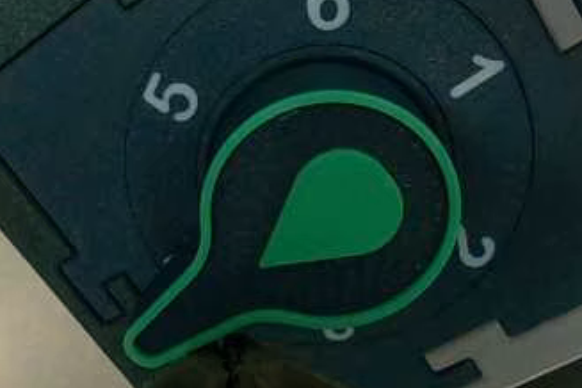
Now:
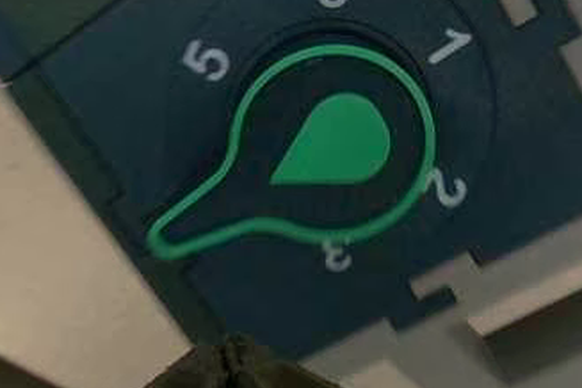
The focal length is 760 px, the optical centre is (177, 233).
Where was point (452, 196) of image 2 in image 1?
[478, 257]
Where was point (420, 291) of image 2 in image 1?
[438, 363]
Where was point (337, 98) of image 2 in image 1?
[333, 156]
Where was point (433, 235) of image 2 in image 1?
[454, 301]
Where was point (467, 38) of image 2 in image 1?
[499, 65]
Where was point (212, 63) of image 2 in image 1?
[178, 100]
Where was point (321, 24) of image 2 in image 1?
[314, 50]
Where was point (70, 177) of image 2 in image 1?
[11, 236]
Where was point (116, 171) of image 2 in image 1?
[67, 230]
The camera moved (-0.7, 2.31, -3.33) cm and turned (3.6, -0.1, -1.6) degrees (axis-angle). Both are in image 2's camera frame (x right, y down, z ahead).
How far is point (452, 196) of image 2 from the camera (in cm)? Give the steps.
Same point in image 1: (478, 257)
Lens distortion: small
Corrected for the turn = (478, 257) rotated by (-3.6, 0.1, 1.6) degrees = (479, 313)
Shift in y = 313 − 196 = 117 px
Pixels from centre = 313 − 233 = 80 px
Depth = (focal length × move down − pixels from centre × move ahead) ÷ shift = (760 × 2.31 − 80 × (-3.33)) ÷ 117 = (1755.6 − (-266.4)) ÷ 117 = 2022 ÷ 117 = 17.3 cm
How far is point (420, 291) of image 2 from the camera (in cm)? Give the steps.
Same point in image 1: (438, 363)
Lens distortion: small
Corrected for the turn = (438, 363) rotated by (-3.6, 0.1, 1.6) degrees = (438, 420)
Shift in y = 420 − 291 = 129 px
Pixels from centre = 420 − 233 = 187 px
Depth = (focal length × move down − pixels from centre × move ahead) ÷ shift = (760 × 2.31 − 187 × (-3.33)) ÷ 129 = (1755.6 − (-622.71)) ÷ 129 = 2378.31 ÷ 129 = 18.4 cm
